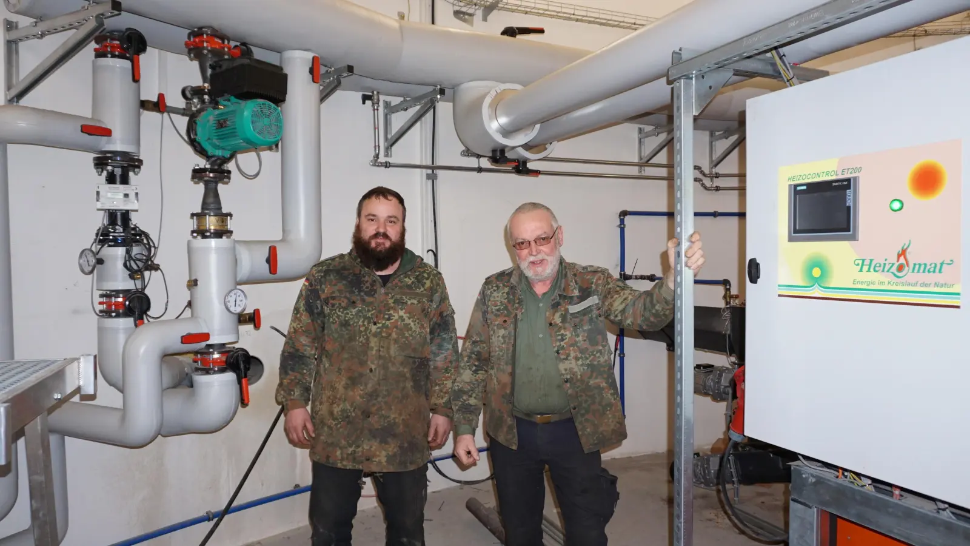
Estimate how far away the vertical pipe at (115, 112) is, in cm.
219.1
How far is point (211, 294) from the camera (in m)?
2.20
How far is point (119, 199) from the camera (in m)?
2.24
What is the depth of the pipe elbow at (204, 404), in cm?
223.4
